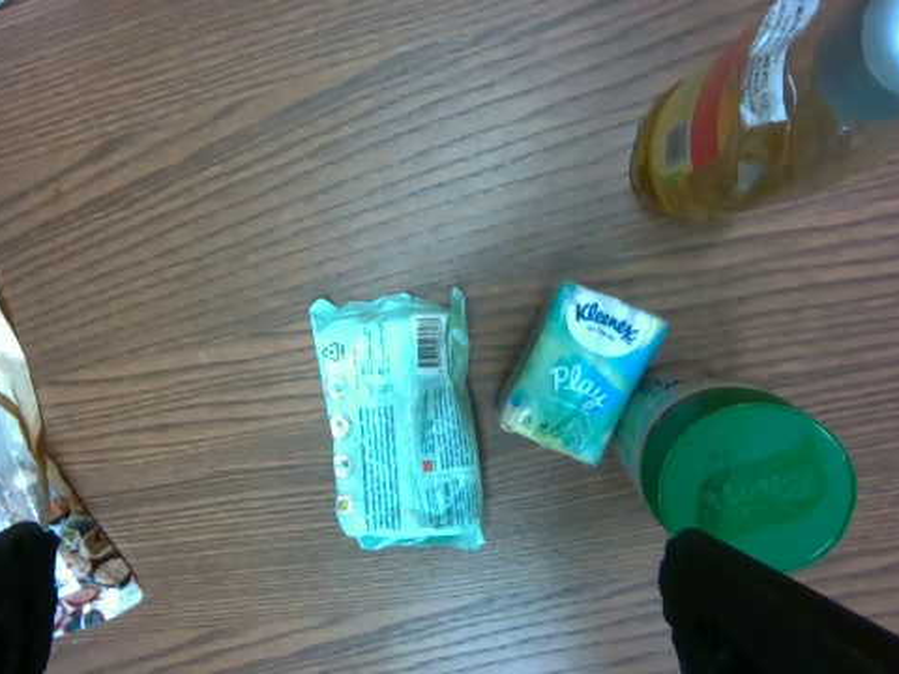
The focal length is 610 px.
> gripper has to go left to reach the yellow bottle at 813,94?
No.
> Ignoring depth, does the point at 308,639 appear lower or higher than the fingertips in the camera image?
Lower.
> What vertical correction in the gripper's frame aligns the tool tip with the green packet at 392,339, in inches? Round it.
2 in down.
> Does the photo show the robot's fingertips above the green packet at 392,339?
No.
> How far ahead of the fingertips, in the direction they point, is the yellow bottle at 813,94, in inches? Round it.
About 3 in.
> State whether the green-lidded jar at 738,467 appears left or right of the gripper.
Right.
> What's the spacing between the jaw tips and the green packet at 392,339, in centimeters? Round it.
About 20 cm.
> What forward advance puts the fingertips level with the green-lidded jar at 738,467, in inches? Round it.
About 4 in.
